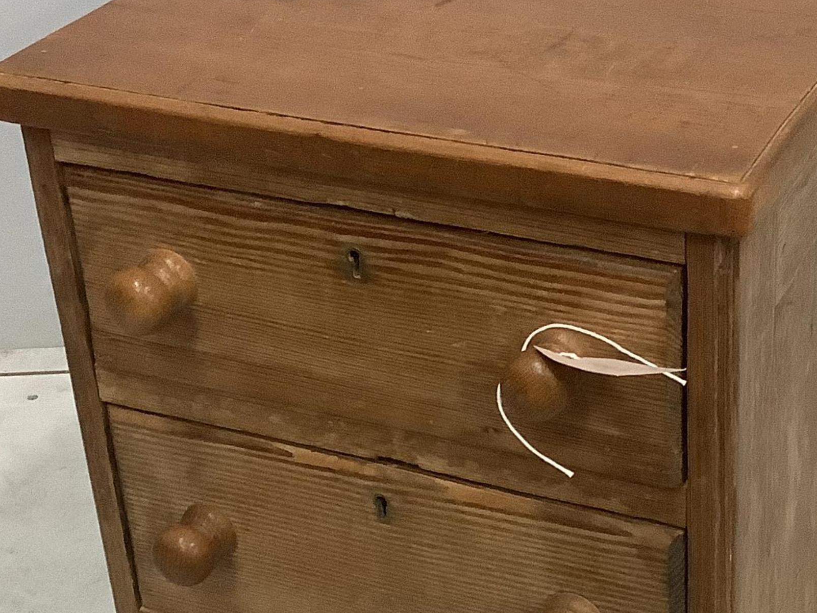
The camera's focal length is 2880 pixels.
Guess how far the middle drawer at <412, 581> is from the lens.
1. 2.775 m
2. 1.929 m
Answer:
2.
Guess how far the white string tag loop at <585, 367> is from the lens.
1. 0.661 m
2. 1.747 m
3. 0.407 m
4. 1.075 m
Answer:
2.
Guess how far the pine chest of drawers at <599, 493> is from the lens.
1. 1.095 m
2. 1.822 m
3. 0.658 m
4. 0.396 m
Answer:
2.
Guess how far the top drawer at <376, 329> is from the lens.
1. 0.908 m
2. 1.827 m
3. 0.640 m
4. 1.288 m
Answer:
2.
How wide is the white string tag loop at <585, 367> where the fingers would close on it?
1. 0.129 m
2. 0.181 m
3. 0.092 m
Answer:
3.
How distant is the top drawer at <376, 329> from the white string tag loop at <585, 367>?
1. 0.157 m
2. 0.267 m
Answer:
1.
